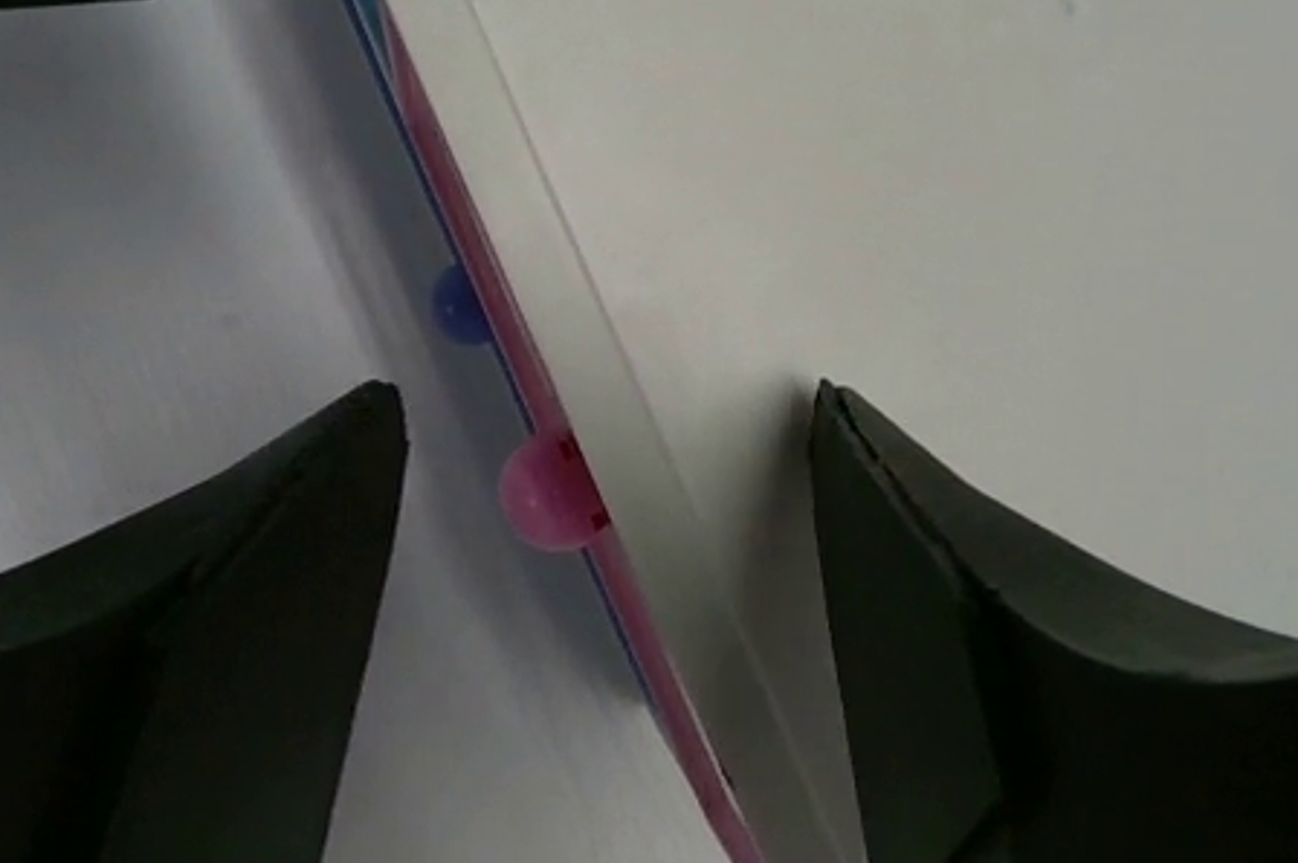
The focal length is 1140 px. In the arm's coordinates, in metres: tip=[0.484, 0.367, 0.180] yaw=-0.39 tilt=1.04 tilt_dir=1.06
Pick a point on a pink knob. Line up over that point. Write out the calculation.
Pink knob: at (549, 490)
Where the gripper would land: (604, 409)
Gap right in the picture ≈ -0.003 m
Gap up in the picture ≈ -0.011 m
Picture right, in the arm's axes = (cos(yaw), sin(yaw)) = (cos(-0.39), sin(-0.39)) = (0.925, -0.380)
Picture up, in the arm's axes = (-sin(yaw), cos(yaw)) = (0.380, 0.925)
Move = gap right × picture right + gap up × picture up = -0.003 × (0.925, -0.380) + (-0.011) × (0.380, 0.925) = (-0.007, -0.009) m
New position = tip + move = (0.484, 0.367) + (-0.007, -0.009) = (0.477, 0.358) m
Length of the move = √((-0.007)² + (-0.009)²) = 0.011 m
Lined up before the move (within 0.02 m)? 0.011 < 0.02, so yes
